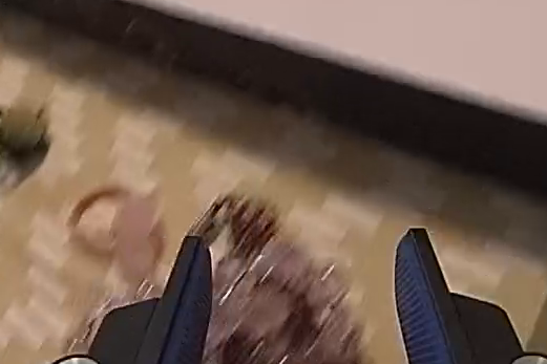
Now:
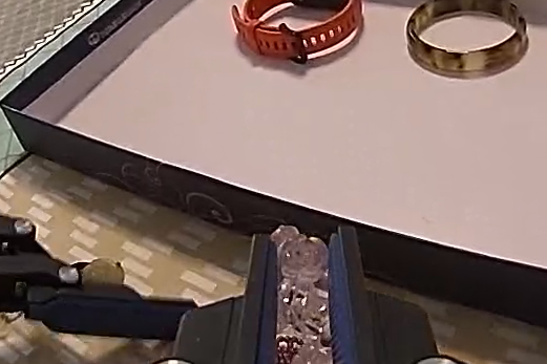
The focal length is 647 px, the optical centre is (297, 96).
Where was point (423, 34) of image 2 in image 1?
out of view
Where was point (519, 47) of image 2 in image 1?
out of view
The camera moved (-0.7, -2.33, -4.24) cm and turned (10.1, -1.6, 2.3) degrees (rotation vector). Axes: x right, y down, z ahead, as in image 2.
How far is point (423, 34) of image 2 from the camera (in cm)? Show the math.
Match in image 1: out of view, so can't triangulate
Depth ≈ 33.8 cm
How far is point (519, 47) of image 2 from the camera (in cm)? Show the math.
Match in image 1: out of view, so can't triangulate
Depth ≈ 30.4 cm
